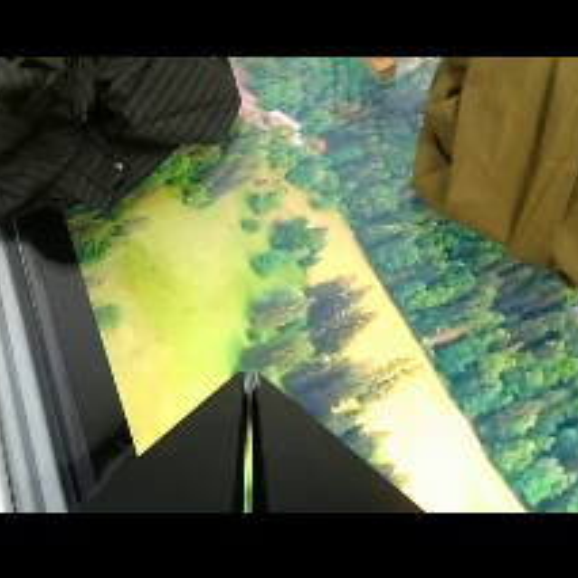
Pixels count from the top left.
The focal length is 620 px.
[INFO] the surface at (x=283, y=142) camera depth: 64 centimetres
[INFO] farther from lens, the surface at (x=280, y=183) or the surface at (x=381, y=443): the surface at (x=280, y=183)
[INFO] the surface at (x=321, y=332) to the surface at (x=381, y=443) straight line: 11 centimetres
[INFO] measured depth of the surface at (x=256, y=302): 54 centimetres
